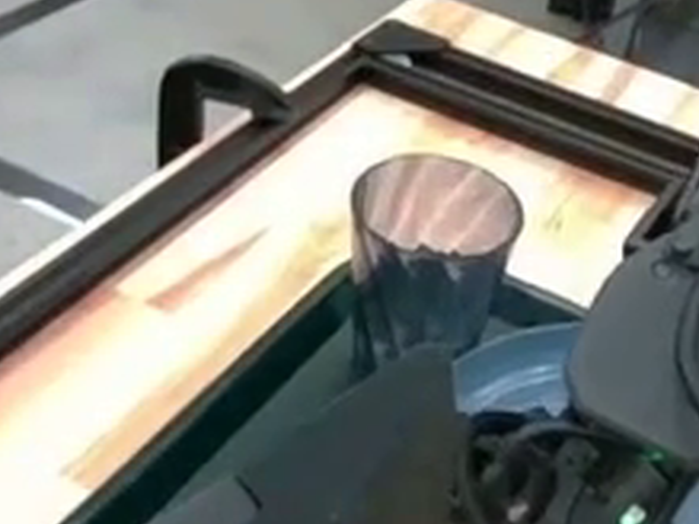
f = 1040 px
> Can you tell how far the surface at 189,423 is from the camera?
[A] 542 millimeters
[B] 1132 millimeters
[A] 542 millimeters
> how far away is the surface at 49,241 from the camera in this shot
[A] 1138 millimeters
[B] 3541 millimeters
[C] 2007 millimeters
[C] 2007 millimeters
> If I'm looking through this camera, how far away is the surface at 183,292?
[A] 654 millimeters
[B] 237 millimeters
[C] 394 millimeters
[A] 654 millimeters
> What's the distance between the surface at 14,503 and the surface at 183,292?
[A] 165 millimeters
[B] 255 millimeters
[A] 165 millimeters
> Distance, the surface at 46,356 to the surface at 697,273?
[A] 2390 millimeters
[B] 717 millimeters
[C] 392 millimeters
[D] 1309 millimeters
[C] 392 millimeters
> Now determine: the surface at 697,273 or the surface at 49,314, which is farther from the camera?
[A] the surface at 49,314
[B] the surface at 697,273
[A] the surface at 49,314
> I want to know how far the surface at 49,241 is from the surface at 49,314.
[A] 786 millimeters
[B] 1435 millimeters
[B] 1435 millimeters
